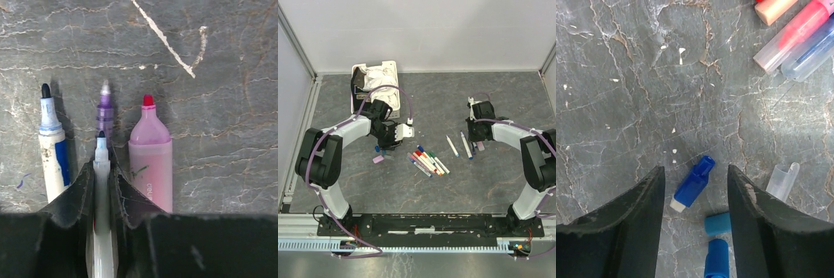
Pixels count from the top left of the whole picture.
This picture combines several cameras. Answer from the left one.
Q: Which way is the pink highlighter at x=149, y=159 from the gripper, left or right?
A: right
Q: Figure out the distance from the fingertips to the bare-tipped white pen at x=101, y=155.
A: about 1.9 centimetres
